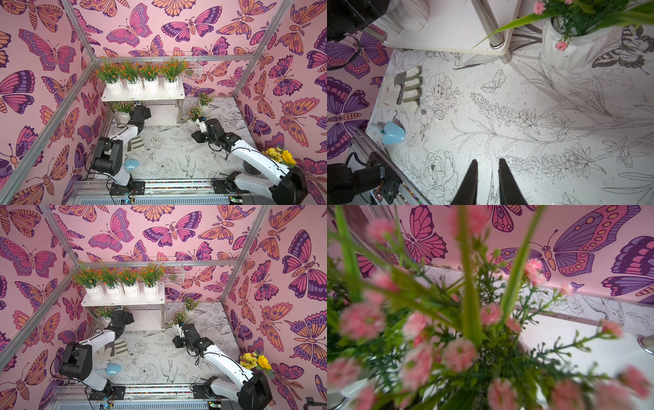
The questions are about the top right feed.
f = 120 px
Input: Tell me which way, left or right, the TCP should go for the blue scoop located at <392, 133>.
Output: For alignment with the blue scoop located at <392, 133>, the direction of travel is left.
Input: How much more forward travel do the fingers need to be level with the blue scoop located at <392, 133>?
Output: Ignoring sideways offset, the blue scoop located at <392, 133> is ahead of the fingertips along the tool axis by 0.232 m.
